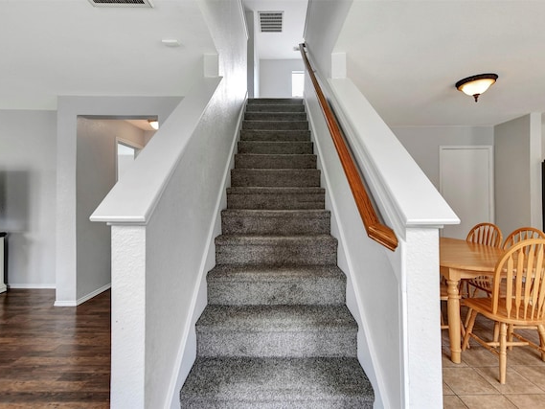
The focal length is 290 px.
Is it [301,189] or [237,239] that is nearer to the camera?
[237,239]

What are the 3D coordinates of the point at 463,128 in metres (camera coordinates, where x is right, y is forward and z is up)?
(3.09, 4.59, 1.22)

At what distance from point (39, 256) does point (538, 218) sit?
22.3 ft

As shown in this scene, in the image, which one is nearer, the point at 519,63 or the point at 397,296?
the point at 397,296

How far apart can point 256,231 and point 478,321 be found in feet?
7.58

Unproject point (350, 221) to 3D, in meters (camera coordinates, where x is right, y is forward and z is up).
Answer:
(0.45, 1.67, -0.10)

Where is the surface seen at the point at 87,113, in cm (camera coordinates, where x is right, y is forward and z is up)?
(-212, 331, 104)

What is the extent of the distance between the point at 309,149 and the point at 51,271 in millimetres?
3696

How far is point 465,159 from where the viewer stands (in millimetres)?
4581

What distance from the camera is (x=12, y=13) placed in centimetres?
183

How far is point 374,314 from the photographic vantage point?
4.25ft

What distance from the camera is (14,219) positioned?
3801mm

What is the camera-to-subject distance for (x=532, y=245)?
1.73 m

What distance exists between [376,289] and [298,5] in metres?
5.12

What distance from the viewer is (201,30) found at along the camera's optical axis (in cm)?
199

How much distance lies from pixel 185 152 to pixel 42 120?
11.9 ft

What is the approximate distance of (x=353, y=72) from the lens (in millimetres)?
2629

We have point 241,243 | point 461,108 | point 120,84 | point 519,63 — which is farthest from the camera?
point 461,108

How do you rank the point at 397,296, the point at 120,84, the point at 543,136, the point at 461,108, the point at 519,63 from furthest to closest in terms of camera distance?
the point at 543,136, the point at 461,108, the point at 120,84, the point at 519,63, the point at 397,296

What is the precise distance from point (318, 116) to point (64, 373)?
113 inches

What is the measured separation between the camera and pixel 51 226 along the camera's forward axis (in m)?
3.80

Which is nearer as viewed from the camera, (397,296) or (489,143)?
(397,296)

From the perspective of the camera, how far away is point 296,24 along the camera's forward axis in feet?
17.7
